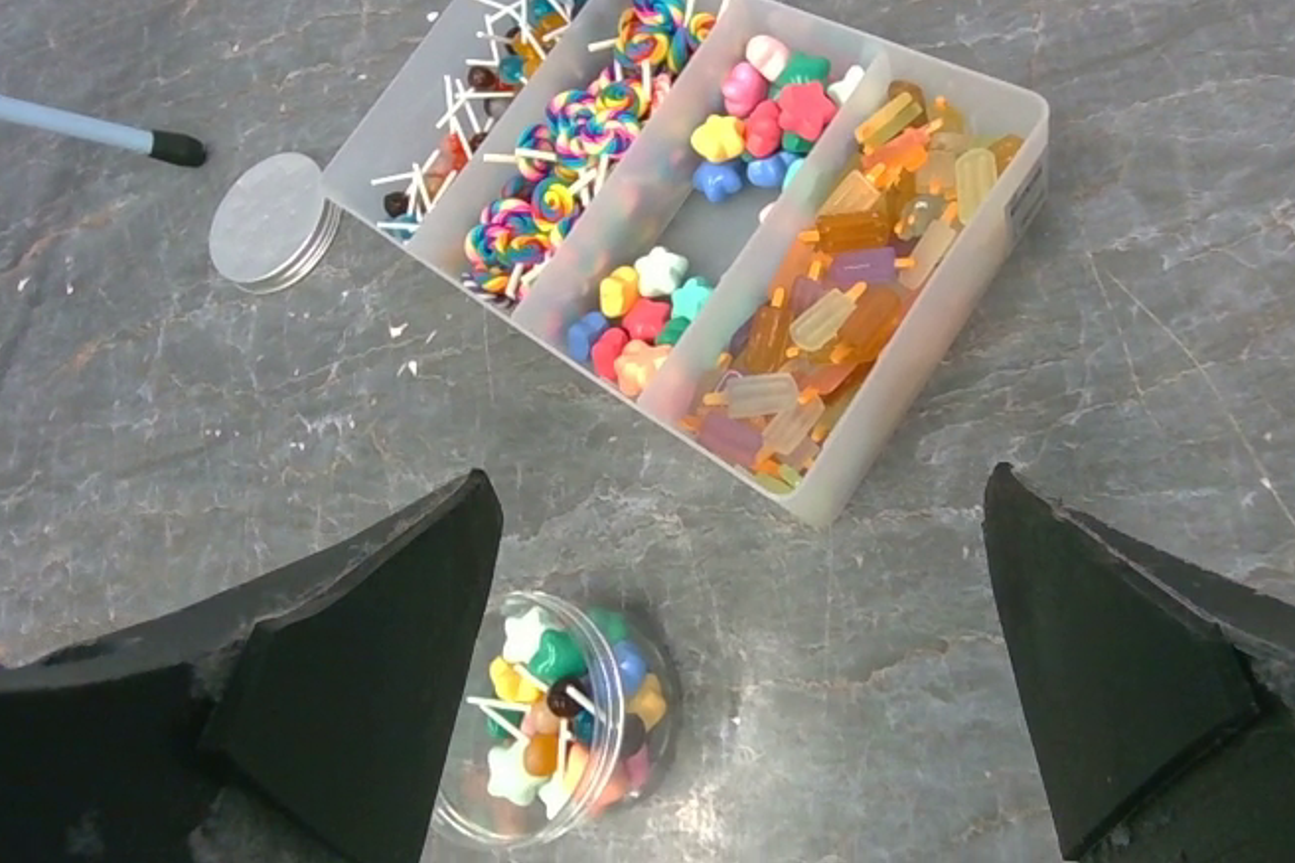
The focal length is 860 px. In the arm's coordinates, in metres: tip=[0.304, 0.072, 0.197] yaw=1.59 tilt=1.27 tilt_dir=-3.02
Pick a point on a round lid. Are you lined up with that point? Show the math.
Round lid: at (267, 222)
Where the gripper would land, going straight down: (897, 609)
Offset right in the picture ≈ -0.336 m
Offset up in the picture ≈ 0.221 m
Picture right, in the arm's axes = (cos(yaw), sin(yaw)) = (cos(1.59), sin(1.59)) = (-0.019, 1.000)
Picture up, in the arm's axes = (-sin(yaw), cos(yaw)) = (-1.000, -0.019)
Move = offset right × picture right + offset up × picture up = -0.336 × (-0.019, 1.000) + 0.221 × (-1.000, -0.019) = (-0.215, -0.340) m
Goal = tip + move = (0.304, 0.072) + (-0.215, -0.340) = (0.089, -0.268) m
Length of the move = √((-0.215)² + (-0.340)²) = 0.402 m
Lined up (within 0.02 m)? 0.402 ≥ 0.02, so no
